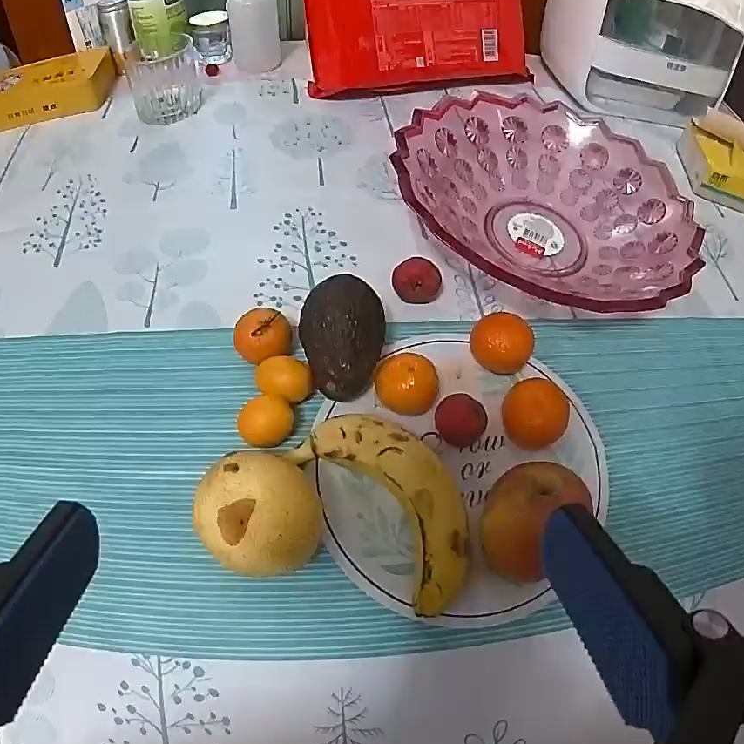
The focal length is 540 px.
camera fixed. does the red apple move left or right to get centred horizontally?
left

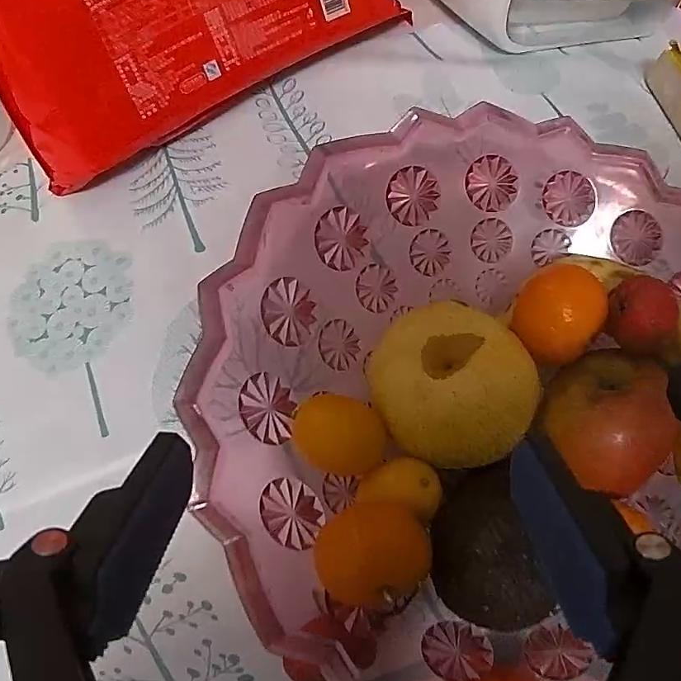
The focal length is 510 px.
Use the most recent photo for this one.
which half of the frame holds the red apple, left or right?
right

